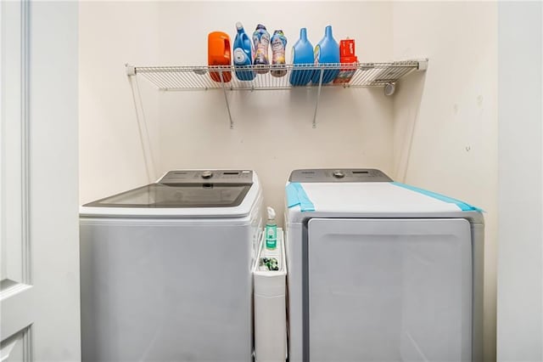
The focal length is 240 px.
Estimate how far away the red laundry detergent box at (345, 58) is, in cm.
150.9
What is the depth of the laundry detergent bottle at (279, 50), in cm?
146.6
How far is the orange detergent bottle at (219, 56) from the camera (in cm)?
143.3
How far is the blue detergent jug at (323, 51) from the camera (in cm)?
144.7
